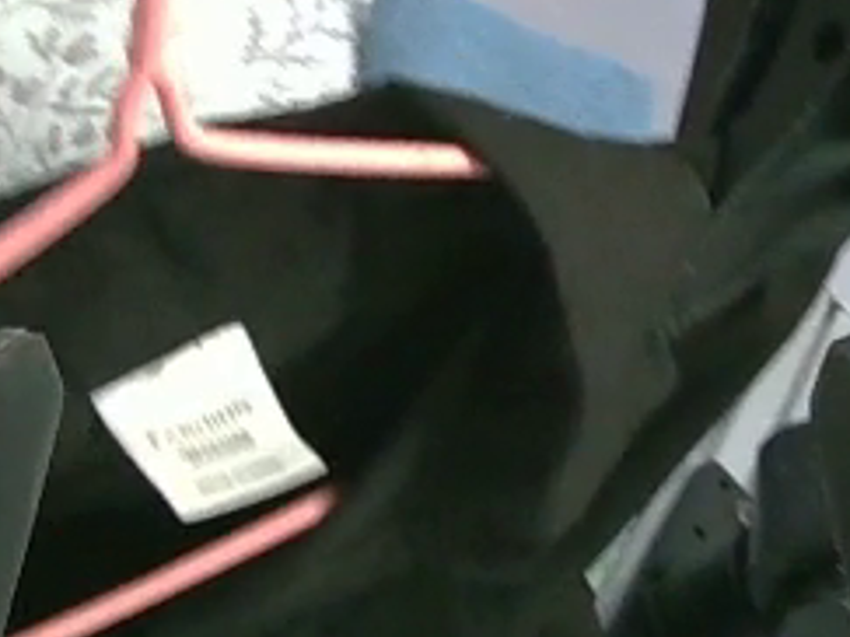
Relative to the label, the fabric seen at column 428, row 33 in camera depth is farther.
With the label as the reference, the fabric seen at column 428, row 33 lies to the right in the picture.
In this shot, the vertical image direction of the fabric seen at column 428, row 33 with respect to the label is up.
